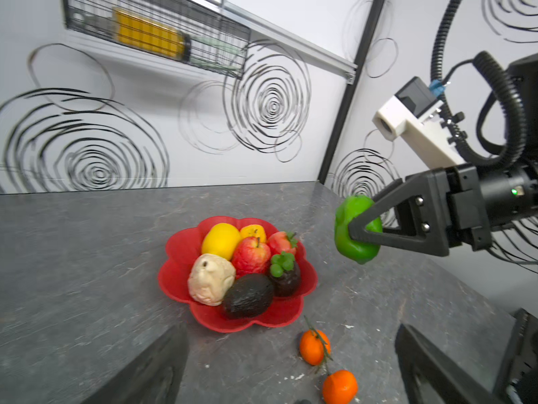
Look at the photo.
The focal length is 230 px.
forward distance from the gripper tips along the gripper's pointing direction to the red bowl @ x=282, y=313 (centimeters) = 17.3
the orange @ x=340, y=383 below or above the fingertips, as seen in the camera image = below
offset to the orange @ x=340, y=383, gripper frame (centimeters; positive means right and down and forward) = 5.8, 20.7, 8.8
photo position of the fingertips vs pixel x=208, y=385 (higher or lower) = higher
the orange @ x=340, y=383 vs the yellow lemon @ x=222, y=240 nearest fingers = orange
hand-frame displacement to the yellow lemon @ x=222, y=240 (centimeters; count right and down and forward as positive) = -11.9, 13.9, 26.6
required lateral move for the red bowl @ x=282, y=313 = left
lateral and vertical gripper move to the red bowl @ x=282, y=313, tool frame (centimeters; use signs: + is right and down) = -1.3, 19.9
